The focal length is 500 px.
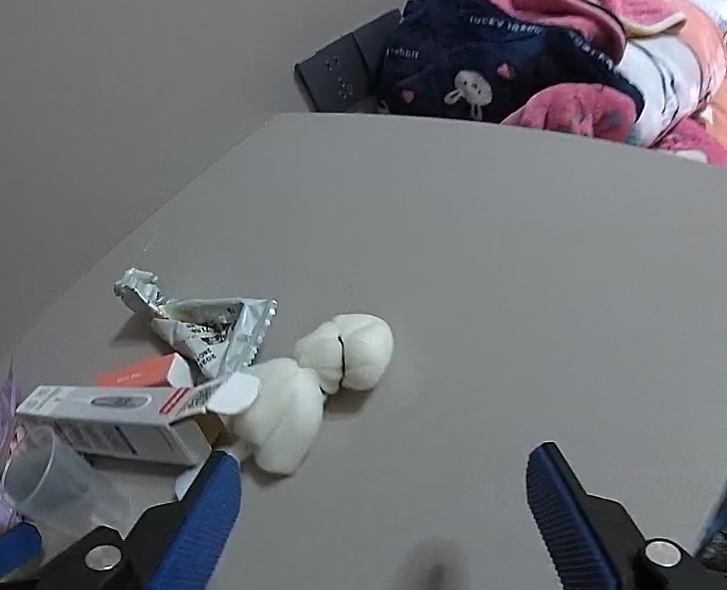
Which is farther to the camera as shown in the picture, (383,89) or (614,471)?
(383,89)

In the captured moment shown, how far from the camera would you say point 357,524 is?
6.46 inches

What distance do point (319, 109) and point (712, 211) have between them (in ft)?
1.476

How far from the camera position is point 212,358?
240 millimetres

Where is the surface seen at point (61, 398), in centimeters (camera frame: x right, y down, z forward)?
(-17.0, 5.5, 23.7)

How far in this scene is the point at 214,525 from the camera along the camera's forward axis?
95 millimetres

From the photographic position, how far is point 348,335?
0.655 feet

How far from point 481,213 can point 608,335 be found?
0.106 m

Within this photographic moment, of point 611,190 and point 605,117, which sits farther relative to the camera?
point 605,117

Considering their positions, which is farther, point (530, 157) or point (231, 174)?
point (231, 174)

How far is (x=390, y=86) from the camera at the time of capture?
0.542 metres

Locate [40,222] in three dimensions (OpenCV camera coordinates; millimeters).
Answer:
(-302, -73, 393)

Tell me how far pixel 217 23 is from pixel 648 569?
538 millimetres

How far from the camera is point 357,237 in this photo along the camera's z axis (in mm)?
288

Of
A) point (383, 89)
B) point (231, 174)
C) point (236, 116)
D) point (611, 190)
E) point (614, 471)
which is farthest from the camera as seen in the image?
point (383, 89)

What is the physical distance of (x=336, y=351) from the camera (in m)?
0.197

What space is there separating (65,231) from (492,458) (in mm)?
432

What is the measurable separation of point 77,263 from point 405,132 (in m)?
0.331

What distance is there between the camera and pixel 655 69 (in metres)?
0.500

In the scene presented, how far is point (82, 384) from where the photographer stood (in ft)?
0.996

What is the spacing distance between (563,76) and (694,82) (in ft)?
1.101

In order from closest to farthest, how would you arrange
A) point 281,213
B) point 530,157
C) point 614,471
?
point 614,471, point 530,157, point 281,213

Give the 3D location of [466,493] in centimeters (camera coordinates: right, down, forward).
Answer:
(3.5, 6.7, 15.7)
